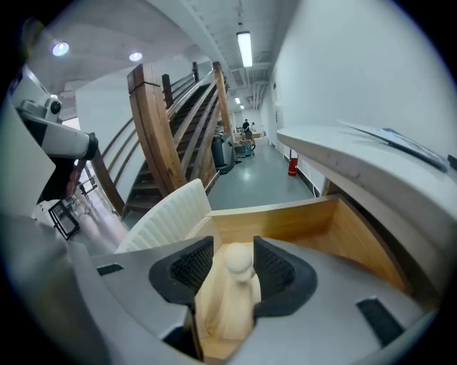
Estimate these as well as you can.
<question>What's the camera's distance to the spot at 232,104?
[A] 3.7 m
[B] 0.8 m
[C] 1.7 m</question>
<answer>A</answer>
<question>Depth-wise, the spot at 221,144 or the open drawer located at 286,222: which comes first?
[A] the spot at 221,144
[B] the open drawer located at 286,222</question>
<answer>B</answer>
<question>the camera and the spot at 264,215 less than 0.47 m apart?
[A] No
[B] Yes</question>
<answer>B</answer>
<question>How far does the camera sit from the spot at 194,230?
[A] 0.2 m
[B] 0.1 m</question>
<answer>A</answer>
<question>What distance is the spot at 248,108 from the camera at?
[A] 3.8 m
[B] 2.2 m</question>
<answer>A</answer>
